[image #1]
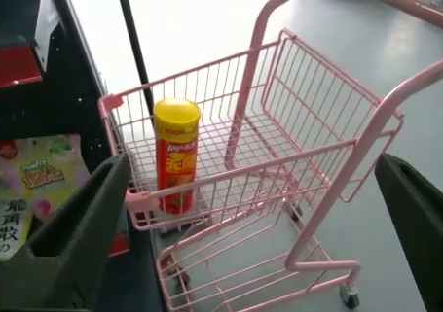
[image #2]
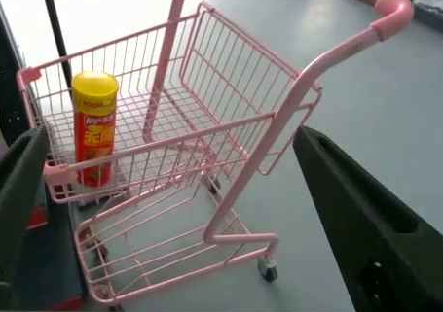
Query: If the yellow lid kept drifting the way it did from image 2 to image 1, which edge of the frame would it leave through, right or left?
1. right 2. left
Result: 1
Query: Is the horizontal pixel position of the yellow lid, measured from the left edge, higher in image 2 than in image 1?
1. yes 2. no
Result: 2
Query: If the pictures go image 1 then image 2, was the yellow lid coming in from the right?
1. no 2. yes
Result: 2
